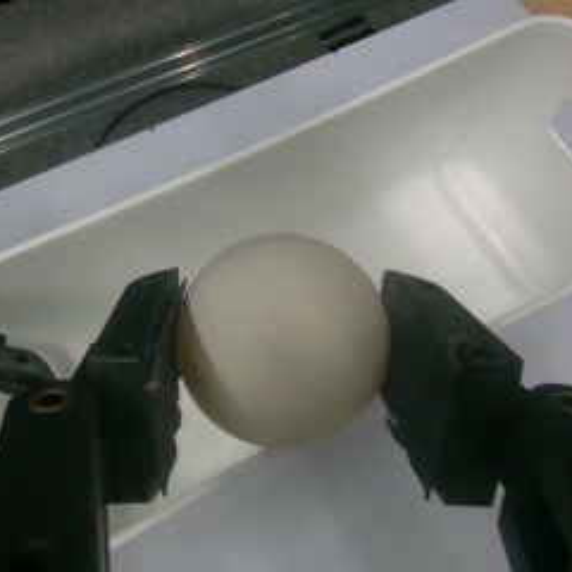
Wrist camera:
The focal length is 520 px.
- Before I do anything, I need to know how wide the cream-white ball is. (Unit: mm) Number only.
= 38
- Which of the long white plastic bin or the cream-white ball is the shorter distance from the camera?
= cream-white ball
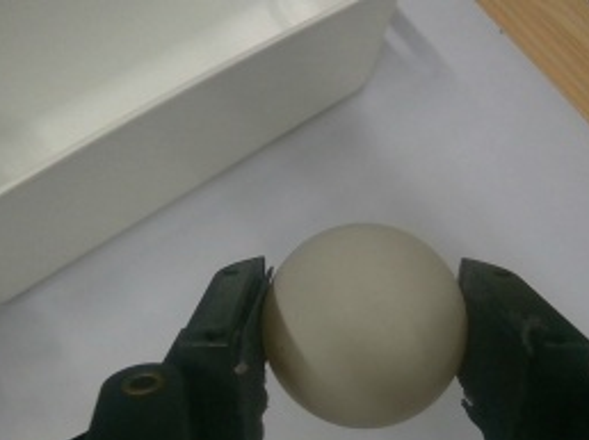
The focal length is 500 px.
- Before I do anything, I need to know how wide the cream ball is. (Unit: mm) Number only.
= 37
